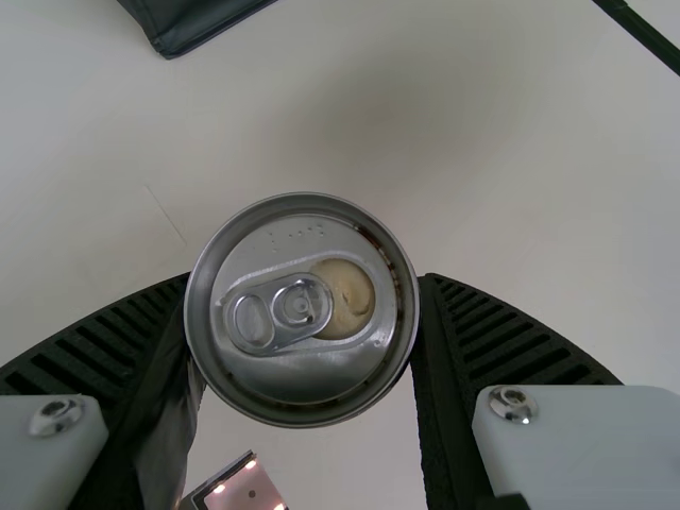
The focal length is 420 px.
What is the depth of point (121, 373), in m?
0.08
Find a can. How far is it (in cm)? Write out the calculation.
Location: (303, 298)
Opposite edges: (264, 422), (339, 198)
Span in pixels = √((339 − 264)² + (422 − 198)²) = 236 px
Actual span ≈ 5.9 cm
Distance from the camera = focal length × actual span / span in pixels = 420 × 5.9 / 236 = 10.5 cm
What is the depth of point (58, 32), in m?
0.30
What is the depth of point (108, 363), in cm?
8.3
